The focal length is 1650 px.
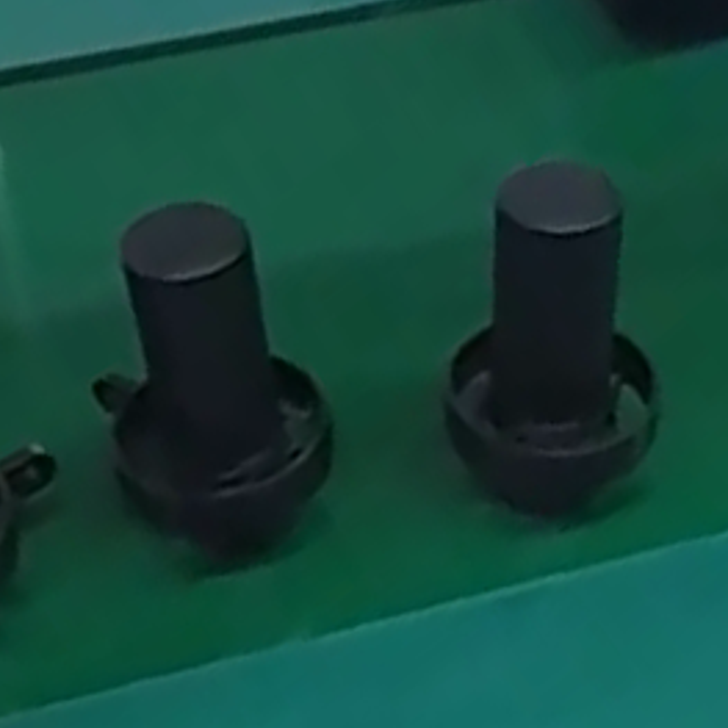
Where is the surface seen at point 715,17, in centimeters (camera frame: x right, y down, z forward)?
(24.1, -23.7, 112.2)

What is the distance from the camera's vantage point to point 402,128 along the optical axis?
117.1 centimetres

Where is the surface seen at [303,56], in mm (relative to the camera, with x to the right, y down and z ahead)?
(-43, -216, 1156)

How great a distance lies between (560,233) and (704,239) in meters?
0.312

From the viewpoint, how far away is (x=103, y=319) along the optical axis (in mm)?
910

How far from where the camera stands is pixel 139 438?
0.763 metres

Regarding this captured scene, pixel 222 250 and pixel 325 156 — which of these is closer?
pixel 222 250

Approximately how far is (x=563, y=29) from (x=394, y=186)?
165 millimetres

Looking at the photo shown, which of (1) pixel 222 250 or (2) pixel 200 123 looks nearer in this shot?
(1) pixel 222 250

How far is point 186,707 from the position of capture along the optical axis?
708 millimetres

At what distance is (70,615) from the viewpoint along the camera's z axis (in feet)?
2.582

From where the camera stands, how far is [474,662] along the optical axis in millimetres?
720

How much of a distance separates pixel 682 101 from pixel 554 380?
14.80 inches

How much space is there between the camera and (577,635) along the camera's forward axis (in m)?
0.722

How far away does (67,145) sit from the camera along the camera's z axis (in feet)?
3.832

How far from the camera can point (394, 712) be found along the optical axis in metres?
0.708

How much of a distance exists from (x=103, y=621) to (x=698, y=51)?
0.562 metres

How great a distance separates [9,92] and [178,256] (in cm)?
46.1

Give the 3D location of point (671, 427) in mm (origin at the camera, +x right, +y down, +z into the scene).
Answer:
(176, 36, 942)

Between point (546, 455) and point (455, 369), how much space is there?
2.54 inches

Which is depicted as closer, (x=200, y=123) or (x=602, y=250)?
(x=602, y=250)
